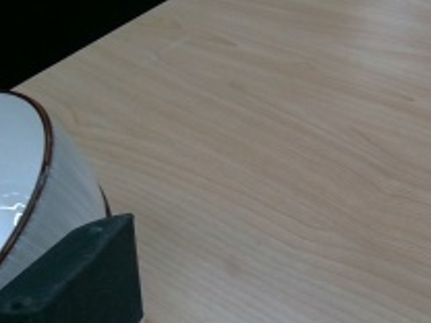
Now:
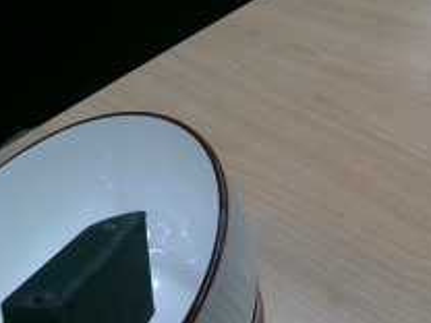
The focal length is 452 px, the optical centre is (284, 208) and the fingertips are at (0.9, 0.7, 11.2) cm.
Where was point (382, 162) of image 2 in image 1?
[287, 143]
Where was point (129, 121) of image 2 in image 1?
out of view
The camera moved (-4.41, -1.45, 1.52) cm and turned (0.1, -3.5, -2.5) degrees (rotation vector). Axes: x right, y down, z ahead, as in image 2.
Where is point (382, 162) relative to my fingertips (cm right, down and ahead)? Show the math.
In image 1: (287, 143)
Lens distortion: small
With the camera's turn undone = (287, 143) rotated by (-0.1, 3.5, 2.5) degrees = (317, 144)
Disparity in x = 317 - 382 = -65 px
Pixels from centre = 317 - 284 = 33 px
Depth = (focal length × move right - pixels from centre × move ahead) / disparity = (452 × (-4.41) - 33 × 1.52) / (-65) = (-1993.32 - 50.16) / (-65) = -2043.48 / (-65) = 31.4 cm
Right of the camera = (x - centre x) × depth / focal length = (382 - 284) × 31.4 / 452 = 6.8 cm
Down from the camera = (y - centre y) × depth / focal length = (162 - 208) × 31.4 / 452 = -3.2 cm
From the fingertips = (right, down, depth) - fingertips = (6.8, -3.2, 31.4) - (0.9, 0.7, 11.2) = (5.9, -3.9, 20.2) cm
Between the fingers? no
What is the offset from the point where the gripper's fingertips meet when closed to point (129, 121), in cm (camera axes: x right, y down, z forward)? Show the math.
In image 1: out of view, so can't triangulate
Depth by eye ≈ 16.0 cm
Right of the camera = (x - centre x) × depth / focal length = (129 - 284) × 16.0 / 452 = -5.5 cm
Down from the camera = (y - centre y) × depth / focal length = (121 - 208) × 16.0 / 452 = -3.1 cm
From the fingertips = (right, down, depth) - fingertips = (-5.5, -3.1, 16.0) - (0.9, 0.7, 11.2) = (-6.4, -3.8, 4.8) cm
Between the fingers? no
